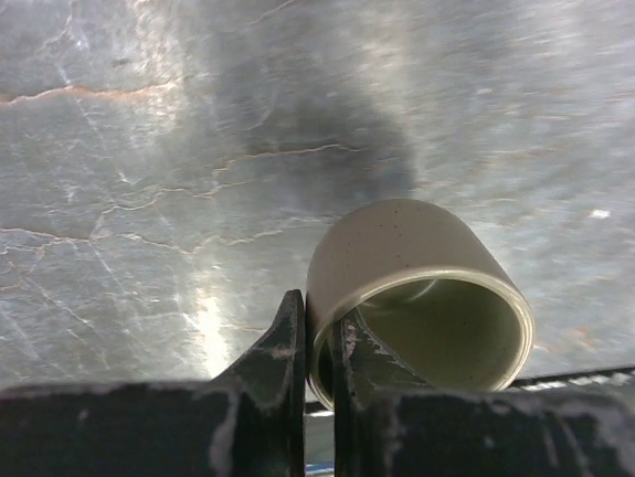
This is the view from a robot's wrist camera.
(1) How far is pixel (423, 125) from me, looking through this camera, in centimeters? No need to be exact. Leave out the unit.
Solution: 16
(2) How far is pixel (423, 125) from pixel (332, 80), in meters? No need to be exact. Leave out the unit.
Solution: 0.04
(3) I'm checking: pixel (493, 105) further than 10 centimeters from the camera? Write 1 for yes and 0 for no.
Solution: 1
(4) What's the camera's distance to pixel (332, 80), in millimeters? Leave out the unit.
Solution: 150
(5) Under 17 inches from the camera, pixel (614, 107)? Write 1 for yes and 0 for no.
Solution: 1
